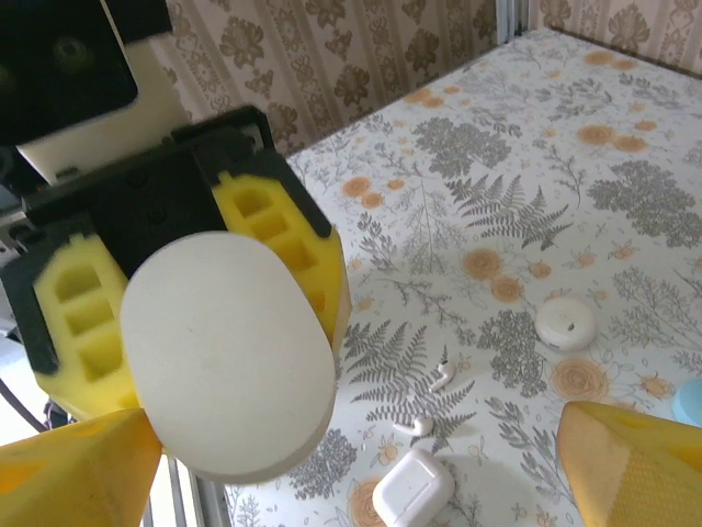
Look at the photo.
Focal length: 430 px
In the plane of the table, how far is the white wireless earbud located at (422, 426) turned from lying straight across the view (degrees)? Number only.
3

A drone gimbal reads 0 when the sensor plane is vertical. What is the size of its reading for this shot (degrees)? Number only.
47

